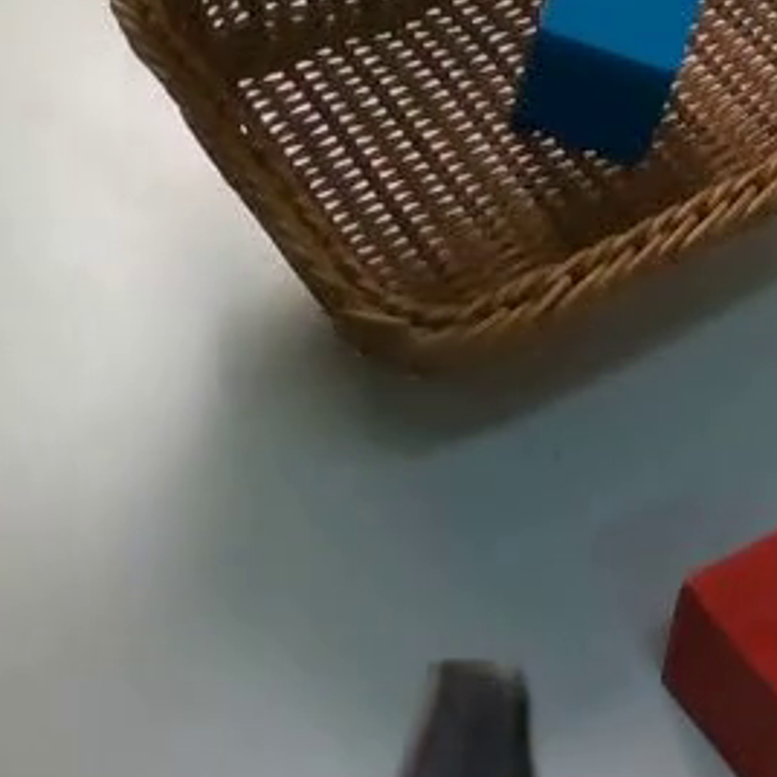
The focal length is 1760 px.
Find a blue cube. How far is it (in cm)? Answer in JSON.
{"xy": [618, 15], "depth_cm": 60.8}
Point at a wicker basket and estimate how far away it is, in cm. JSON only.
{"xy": [349, 88], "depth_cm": 65.3}
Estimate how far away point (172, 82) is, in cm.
57.4
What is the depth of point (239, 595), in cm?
55.0
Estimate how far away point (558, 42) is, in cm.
60.2
